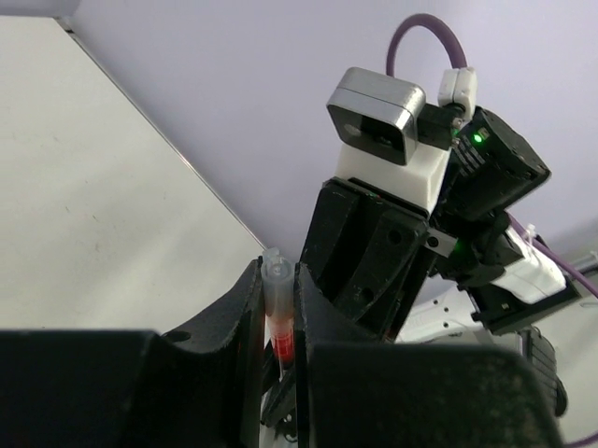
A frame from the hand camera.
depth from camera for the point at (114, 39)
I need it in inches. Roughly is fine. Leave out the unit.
28
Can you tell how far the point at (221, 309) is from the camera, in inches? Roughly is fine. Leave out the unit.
4
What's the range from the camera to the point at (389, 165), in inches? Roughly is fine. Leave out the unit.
8
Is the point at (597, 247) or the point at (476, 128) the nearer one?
point at (476, 128)
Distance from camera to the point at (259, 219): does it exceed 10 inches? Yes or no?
yes
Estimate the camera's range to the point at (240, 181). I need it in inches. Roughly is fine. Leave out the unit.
32
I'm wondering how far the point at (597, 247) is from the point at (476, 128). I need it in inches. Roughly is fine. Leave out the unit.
29
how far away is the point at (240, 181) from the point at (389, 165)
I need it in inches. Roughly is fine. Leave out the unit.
25
